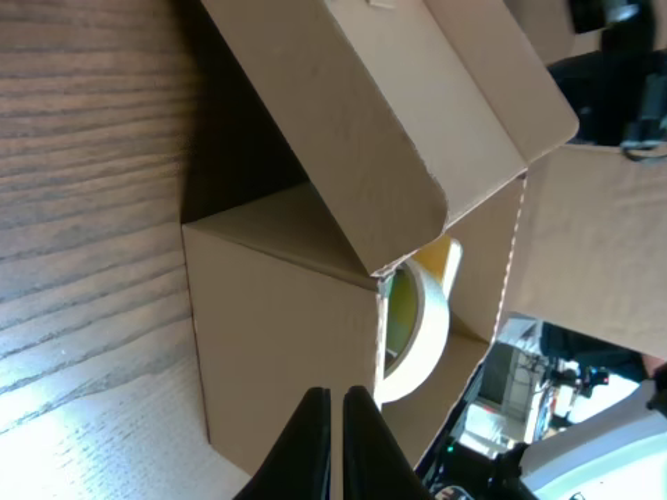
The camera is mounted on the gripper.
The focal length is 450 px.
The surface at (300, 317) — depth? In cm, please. 17.1
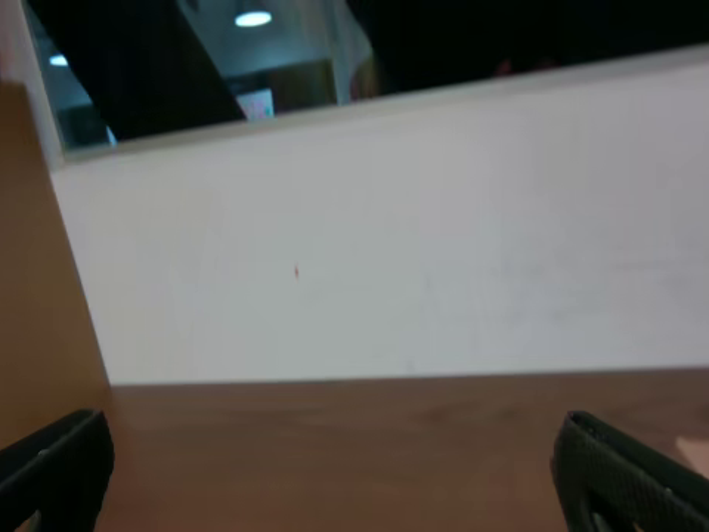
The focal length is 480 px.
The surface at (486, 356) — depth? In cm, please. 67.0
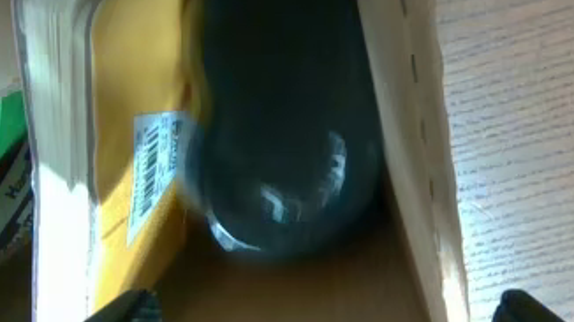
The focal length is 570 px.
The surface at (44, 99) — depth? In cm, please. 10.2
